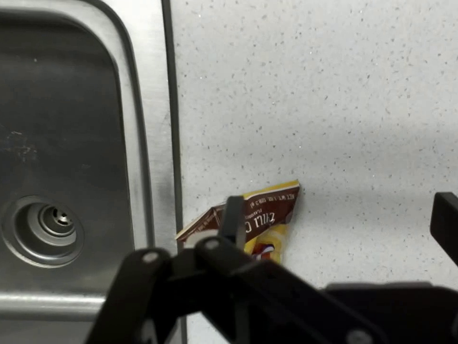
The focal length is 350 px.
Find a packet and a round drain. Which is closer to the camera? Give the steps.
Packet: pixel (268, 202), depth ≈ 31.4 cm
Round drain: pixel (41, 225), depth ≈ 51.9 cm
Comparison: 31.4 < 51.9
Answer: packet
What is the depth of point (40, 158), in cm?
45.6
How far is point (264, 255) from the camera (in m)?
0.328
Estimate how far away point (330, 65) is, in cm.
29.9
